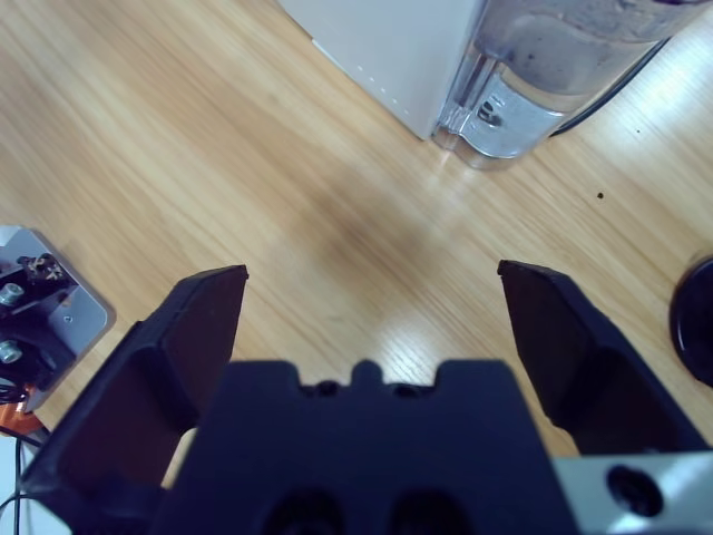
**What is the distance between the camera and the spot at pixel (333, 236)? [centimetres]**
26.4

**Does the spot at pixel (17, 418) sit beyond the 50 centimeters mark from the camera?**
No

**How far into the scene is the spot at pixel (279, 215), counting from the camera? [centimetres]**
26.5

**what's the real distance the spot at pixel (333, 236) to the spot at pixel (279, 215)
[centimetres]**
4.7

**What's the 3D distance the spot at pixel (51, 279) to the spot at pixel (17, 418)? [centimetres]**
11.5

